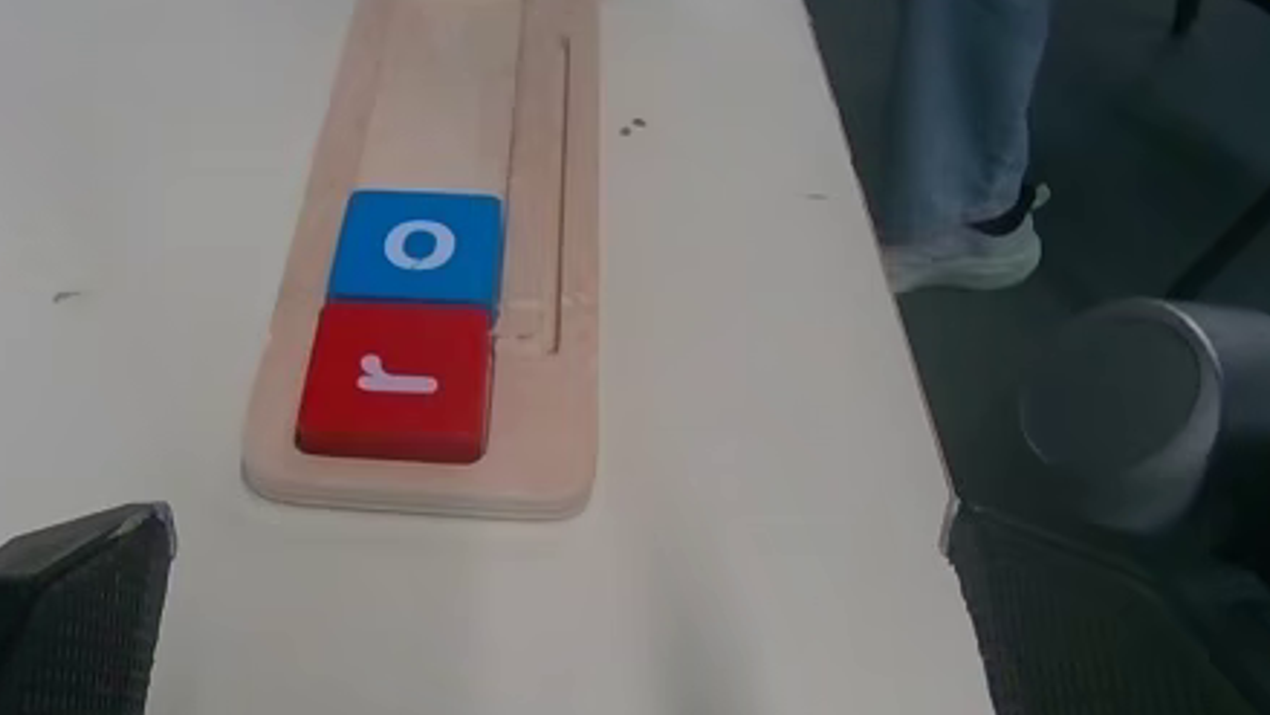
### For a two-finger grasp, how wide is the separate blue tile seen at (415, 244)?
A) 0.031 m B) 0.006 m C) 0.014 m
A) 0.031 m

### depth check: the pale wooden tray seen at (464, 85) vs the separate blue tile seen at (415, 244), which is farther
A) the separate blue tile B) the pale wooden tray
B) the pale wooden tray

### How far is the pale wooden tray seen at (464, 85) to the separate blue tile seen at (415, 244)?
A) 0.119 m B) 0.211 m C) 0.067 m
C) 0.067 m

